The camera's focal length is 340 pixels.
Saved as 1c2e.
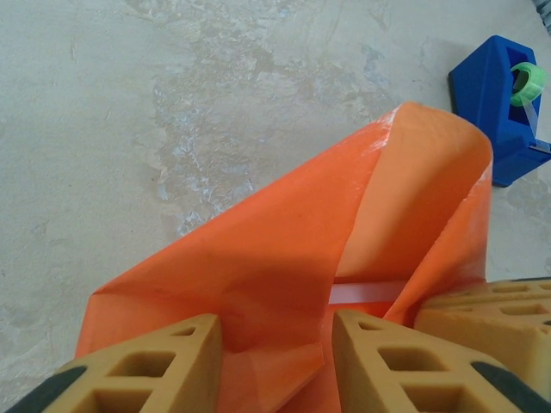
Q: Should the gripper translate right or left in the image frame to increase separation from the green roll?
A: left
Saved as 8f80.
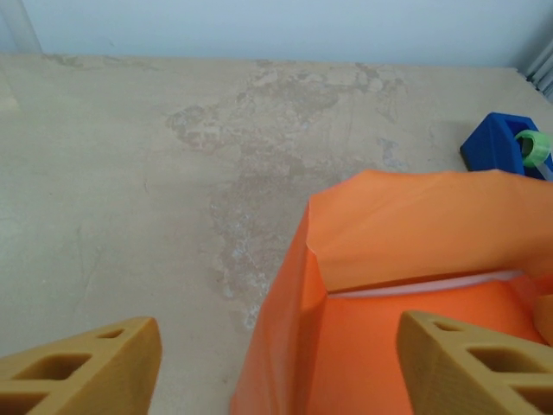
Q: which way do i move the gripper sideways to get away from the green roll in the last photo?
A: left
